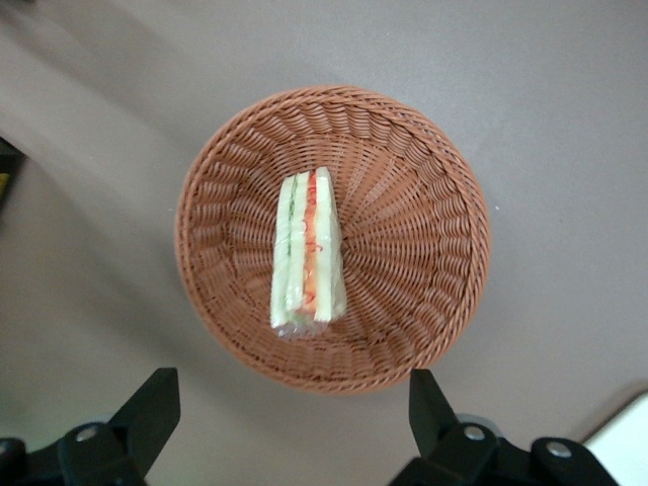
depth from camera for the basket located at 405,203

15.1 in

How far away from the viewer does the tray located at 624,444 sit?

16.5 in

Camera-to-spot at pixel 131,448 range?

4.4 in

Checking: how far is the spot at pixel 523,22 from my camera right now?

13.5 in

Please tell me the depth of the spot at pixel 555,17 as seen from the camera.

13.3 in

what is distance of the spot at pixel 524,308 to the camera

15.9 in

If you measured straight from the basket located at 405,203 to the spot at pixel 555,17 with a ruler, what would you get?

8.0 in

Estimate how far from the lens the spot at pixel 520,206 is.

15.0 in

